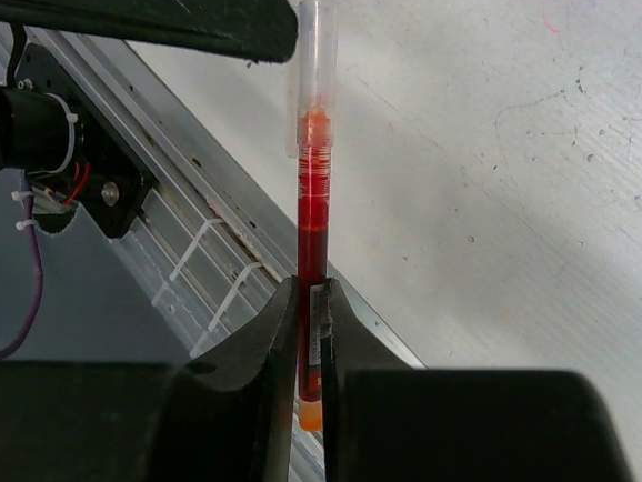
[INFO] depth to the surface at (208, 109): 31 cm
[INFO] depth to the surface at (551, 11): 20 cm
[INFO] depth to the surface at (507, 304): 22 cm
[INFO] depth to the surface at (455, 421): 3 cm
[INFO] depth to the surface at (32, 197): 42 cm
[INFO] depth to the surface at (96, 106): 37 cm
